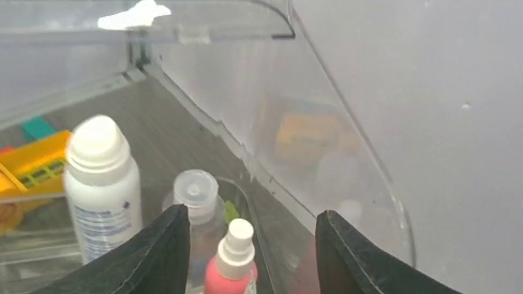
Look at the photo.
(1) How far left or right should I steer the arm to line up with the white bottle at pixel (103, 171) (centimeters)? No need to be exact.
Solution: left by 8
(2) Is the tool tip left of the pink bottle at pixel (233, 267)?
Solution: nope
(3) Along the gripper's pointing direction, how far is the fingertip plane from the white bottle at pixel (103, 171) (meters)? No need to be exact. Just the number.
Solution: 0.08
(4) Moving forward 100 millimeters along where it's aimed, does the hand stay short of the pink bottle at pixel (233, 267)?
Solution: nope
